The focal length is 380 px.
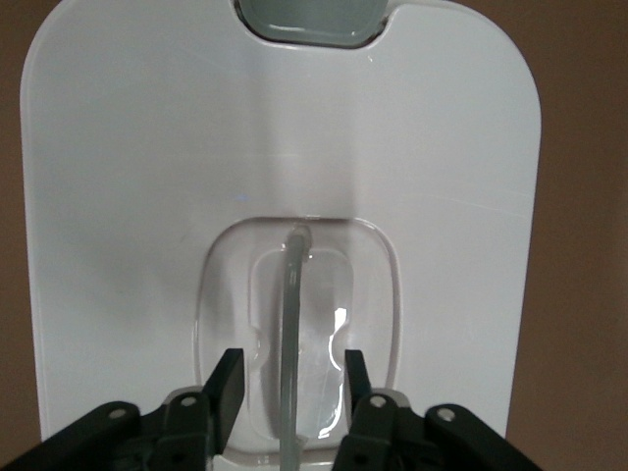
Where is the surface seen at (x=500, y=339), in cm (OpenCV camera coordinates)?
(9.7, 5.2, 19.9)

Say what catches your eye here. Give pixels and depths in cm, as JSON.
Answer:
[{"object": "handle bar", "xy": [291, 295], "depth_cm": 17.8}]

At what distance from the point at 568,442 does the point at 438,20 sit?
0.445 metres

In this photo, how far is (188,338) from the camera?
17.5 centimetres

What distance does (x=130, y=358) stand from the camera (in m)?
0.172

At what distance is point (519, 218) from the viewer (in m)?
0.187

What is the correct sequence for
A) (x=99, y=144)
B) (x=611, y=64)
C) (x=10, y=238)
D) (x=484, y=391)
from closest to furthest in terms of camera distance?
1. (x=99, y=144)
2. (x=484, y=391)
3. (x=10, y=238)
4. (x=611, y=64)

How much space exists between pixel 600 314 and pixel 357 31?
1.268ft

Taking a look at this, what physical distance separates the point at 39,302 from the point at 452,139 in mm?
197

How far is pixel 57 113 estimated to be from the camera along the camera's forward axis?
15.1cm

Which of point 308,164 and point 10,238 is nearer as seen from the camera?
point 308,164

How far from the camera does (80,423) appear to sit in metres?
0.105

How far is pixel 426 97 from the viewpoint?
0.559ft

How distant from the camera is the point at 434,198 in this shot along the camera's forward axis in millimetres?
180

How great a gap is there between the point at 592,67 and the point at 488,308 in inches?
11.52

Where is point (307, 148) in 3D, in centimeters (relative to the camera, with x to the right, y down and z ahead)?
(-0.4, -4.0, 16.7)

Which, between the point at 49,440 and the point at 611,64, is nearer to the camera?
the point at 49,440

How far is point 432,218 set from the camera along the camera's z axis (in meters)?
0.181
